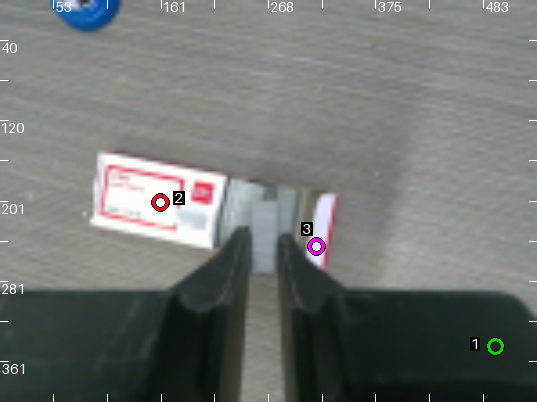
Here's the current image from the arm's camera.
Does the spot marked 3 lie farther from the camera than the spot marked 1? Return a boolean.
True
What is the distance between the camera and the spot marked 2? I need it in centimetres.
Approx. 16.6 cm
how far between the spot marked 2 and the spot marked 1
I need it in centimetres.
Approx. 15.5 cm
